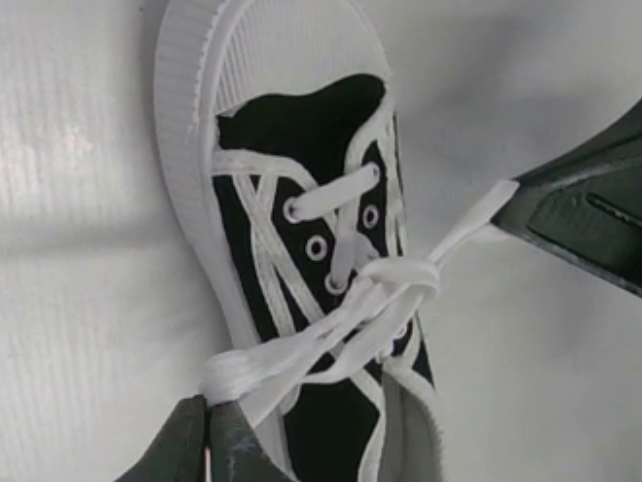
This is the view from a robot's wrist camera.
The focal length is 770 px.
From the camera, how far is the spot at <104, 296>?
approximately 27.6 cm
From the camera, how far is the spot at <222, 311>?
approximately 30.4 cm
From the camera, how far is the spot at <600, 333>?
approximately 51.5 cm
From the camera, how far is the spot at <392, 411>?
approximately 28.3 cm
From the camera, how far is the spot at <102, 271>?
approximately 27.4 cm
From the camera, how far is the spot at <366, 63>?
approximately 29.1 cm
